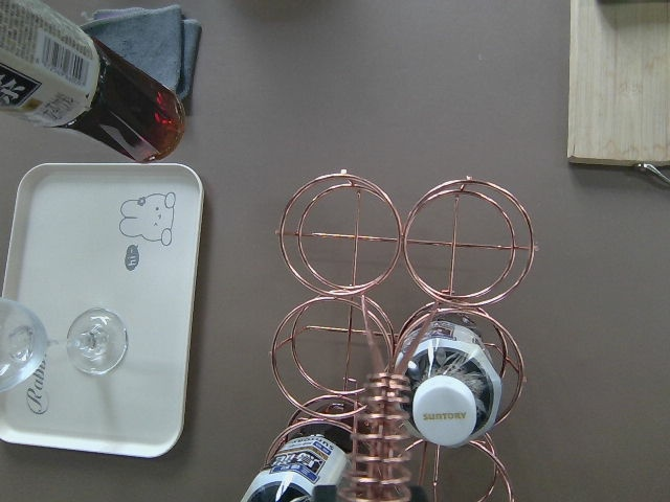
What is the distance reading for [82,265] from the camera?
0.538 metres

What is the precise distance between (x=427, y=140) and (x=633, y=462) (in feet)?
1.176

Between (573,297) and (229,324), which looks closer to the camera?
(573,297)

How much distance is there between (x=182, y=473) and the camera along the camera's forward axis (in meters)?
0.490

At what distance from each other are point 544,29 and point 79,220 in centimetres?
54.4

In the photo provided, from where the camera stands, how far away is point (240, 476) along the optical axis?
48.2 cm

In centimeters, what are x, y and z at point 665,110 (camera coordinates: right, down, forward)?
(31.6, -13.8, 46.3)

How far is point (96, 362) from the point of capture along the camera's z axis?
51.5cm

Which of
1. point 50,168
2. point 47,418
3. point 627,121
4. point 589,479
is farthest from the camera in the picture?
point 50,168

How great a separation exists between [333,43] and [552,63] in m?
0.231

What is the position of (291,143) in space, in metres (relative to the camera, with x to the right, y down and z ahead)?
(-0.048, -0.119, 0.526)

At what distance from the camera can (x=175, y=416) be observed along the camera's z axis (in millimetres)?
497

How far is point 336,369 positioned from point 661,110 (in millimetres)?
402

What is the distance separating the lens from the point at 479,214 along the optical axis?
0.487 meters

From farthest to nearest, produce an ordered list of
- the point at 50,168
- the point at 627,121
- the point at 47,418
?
the point at 50,168 > the point at 47,418 > the point at 627,121

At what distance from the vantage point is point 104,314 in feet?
1.717

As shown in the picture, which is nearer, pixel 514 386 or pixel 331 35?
pixel 514 386

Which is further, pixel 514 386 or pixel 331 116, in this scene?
pixel 331 116

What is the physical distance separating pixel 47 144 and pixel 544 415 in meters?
0.611

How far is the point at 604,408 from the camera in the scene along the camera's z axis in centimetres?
44.6

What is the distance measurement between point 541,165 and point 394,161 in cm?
14.6

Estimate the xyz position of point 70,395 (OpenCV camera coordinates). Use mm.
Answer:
(-282, 151, 517)

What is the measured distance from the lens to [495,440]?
45.5 cm
